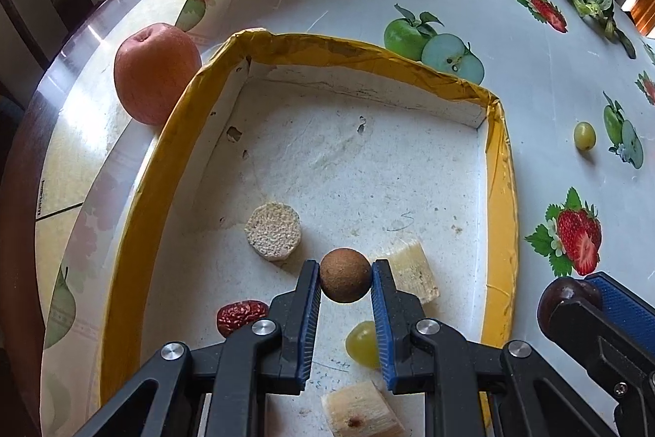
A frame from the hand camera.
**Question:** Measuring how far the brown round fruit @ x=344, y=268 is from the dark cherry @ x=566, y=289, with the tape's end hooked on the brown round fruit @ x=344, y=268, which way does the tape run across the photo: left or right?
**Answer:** Right

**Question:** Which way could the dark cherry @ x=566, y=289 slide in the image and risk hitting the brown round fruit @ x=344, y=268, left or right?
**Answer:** Left

